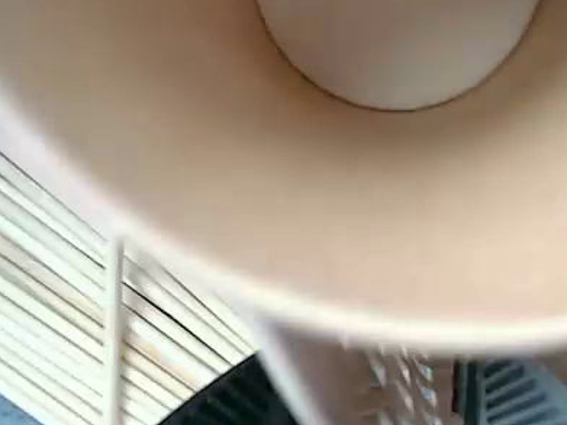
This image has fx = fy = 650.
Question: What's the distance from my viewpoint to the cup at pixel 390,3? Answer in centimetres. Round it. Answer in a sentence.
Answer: The distance from the camera to the cup at pixel 390,3 is 18 centimetres.

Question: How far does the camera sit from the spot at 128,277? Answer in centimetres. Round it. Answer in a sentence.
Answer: Along the camera's viewing axis, the spot at 128,277 is 24 centimetres out.

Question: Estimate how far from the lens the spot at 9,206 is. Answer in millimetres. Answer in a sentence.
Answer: The spot at 9,206 is at a depth of 240 millimetres.

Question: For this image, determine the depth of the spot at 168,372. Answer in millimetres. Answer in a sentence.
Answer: The spot at 168,372 appears at a camera distance of 243 millimetres.

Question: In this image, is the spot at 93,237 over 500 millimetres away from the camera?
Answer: no

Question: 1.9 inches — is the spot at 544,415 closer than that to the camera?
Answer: no

